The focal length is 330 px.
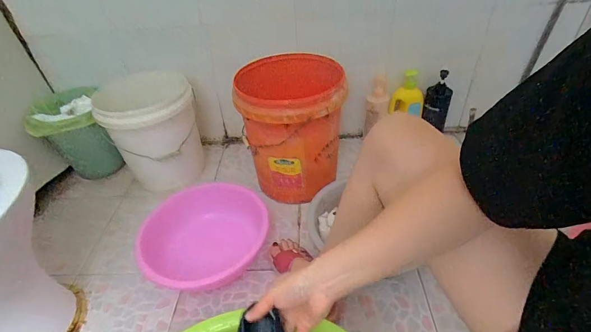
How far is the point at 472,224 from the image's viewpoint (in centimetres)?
39.1

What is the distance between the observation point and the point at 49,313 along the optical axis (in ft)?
2.432

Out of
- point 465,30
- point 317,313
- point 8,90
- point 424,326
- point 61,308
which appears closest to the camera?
point 317,313

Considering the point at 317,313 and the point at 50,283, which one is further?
the point at 50,283

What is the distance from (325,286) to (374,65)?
0.731 metres

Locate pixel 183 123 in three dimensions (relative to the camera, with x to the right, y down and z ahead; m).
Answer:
(-0.319, -0.121, 0.933)

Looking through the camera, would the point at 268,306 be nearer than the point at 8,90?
Yes

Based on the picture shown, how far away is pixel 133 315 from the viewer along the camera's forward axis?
769 millimetres

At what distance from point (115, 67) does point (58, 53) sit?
16.2cm

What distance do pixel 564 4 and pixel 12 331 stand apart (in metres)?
1.640

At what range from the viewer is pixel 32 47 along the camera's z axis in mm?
984

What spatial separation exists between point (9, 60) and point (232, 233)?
2.879ft

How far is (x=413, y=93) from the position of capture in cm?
109.4

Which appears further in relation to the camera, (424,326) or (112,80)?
(112,80)

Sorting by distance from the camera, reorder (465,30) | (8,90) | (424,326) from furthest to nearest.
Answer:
1. (8,90)
2. (465,30)
3. (424,326)

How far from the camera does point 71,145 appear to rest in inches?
40.27

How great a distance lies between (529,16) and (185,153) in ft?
3.736

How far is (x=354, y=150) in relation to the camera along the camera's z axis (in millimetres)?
1094

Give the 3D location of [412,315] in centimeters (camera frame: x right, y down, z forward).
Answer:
(26.0, 33.2, 72.7)

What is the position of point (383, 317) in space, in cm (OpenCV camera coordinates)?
(19.8, 33.9, 73.5)

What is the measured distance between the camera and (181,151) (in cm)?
99.1

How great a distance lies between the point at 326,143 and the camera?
902 mm

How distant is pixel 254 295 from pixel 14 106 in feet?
3.487
